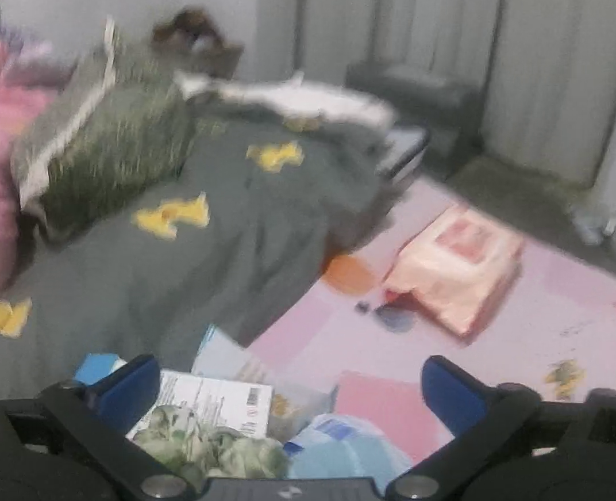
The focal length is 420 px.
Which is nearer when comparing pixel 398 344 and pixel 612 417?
pixel 612 417

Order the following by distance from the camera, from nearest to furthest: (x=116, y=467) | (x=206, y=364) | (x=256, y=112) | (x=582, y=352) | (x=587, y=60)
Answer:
(x=116, y=467)
(x=206, y=364)
(x=582, y=352)
(x=256, y=112)
(x=587, y=60)

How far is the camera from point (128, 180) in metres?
0.49

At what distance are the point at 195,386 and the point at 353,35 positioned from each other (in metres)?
2.54

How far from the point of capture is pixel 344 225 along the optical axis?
48.1 cm

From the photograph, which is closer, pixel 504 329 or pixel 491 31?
pixel 504 329

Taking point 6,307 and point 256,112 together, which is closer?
point 6,307

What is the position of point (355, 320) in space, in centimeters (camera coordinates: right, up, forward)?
(4.8, -7.0, 43.1)

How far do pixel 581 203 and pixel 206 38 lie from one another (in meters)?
2.33

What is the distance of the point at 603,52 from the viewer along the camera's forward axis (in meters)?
1.57

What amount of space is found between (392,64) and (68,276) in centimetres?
184.8

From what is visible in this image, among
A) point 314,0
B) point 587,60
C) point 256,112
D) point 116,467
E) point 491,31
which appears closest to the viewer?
point 116,467

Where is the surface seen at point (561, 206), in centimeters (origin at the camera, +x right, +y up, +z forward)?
(118.4, 20.9, 175.0)

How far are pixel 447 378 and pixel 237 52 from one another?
106.65 inches

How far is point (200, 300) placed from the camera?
36.4 cm

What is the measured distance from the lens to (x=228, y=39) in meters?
2.50

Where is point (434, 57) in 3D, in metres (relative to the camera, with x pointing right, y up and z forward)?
(0.705, 1.071, 2.139)

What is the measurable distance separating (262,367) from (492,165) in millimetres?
2041

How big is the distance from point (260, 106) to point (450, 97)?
1.16 m

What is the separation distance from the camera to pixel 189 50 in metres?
2.34

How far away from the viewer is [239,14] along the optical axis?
2.35 m

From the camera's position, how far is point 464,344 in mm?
420

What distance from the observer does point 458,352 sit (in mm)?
410
